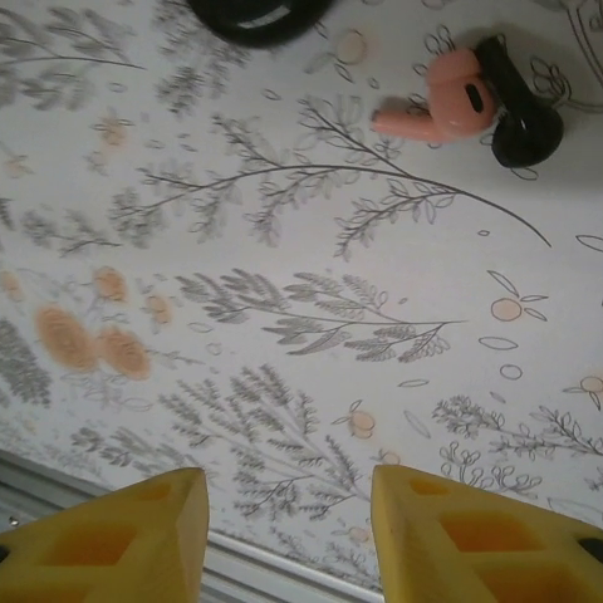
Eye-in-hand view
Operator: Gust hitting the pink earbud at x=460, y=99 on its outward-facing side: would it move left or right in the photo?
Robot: left
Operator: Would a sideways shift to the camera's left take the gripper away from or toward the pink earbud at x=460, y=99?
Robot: away from
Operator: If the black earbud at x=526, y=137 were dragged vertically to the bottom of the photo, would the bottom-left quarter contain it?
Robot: no
